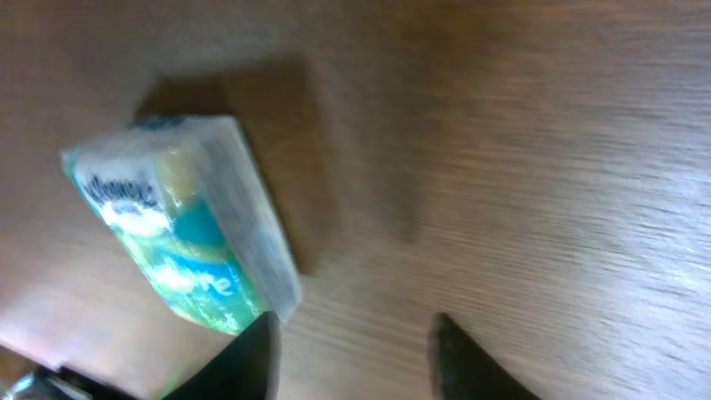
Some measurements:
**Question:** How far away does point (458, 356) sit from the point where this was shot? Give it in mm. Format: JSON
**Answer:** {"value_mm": 70}

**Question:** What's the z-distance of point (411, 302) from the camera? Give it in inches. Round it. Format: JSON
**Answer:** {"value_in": 5}

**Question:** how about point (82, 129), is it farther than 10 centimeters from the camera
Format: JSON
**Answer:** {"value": true}

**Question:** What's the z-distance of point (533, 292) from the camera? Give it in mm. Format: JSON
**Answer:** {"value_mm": 106}

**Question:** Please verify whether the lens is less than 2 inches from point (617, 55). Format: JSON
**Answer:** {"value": false}

